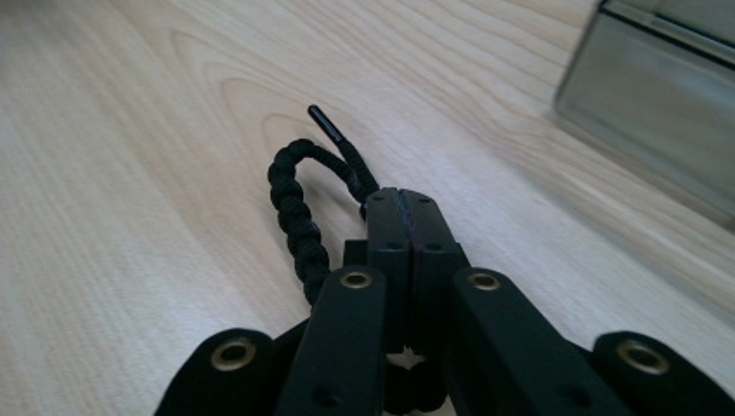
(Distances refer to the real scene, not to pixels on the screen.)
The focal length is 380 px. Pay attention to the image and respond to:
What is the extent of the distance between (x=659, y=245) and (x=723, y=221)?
0.068 ft

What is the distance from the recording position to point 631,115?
0.125 meters

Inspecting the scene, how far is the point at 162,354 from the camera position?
10.7cm

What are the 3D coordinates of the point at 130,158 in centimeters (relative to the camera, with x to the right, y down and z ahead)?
(-8.9, -1.9, 14.1)

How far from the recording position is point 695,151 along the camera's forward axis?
117 mm

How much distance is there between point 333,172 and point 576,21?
118 millimetres

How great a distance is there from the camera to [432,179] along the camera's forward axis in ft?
0.408

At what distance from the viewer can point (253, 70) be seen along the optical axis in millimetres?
156

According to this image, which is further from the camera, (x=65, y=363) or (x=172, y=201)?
(x=172, y=201)

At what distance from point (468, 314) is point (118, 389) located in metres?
0.100

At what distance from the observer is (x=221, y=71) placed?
158mm

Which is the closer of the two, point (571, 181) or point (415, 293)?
point (415, 293)

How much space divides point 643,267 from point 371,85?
0.353 feet

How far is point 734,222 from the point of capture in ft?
0.355

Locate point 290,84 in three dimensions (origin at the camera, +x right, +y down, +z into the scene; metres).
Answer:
(-0.031, -0.049, 0.151)

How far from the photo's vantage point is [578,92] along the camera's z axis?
13.3 cm

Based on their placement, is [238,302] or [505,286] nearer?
[505,286]
